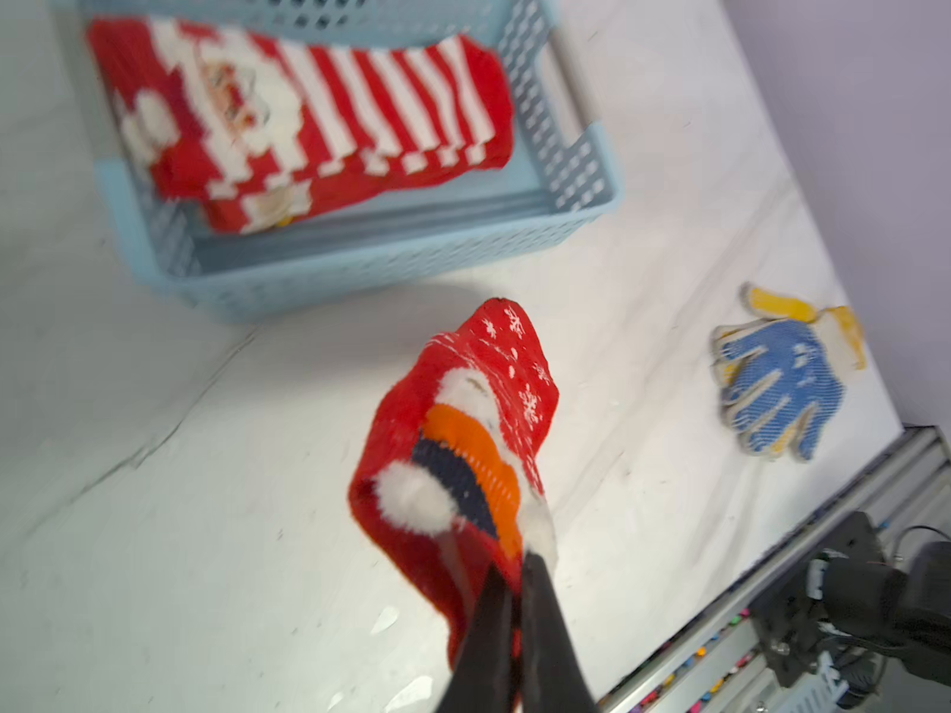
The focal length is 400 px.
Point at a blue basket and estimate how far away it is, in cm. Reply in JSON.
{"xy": [501, 199], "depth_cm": 35.4}
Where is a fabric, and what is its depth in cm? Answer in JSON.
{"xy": [786, 357], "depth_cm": 43.1}
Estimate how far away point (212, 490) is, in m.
0.238
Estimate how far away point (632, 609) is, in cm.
32.5
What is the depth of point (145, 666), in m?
0.212
